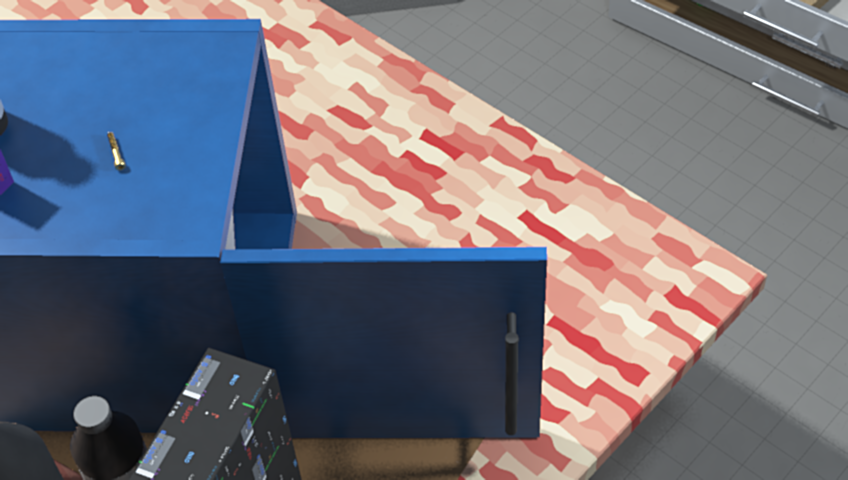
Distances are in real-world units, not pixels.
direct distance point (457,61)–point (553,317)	4 feet
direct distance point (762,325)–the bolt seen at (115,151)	4 feet
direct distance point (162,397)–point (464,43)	5 feet
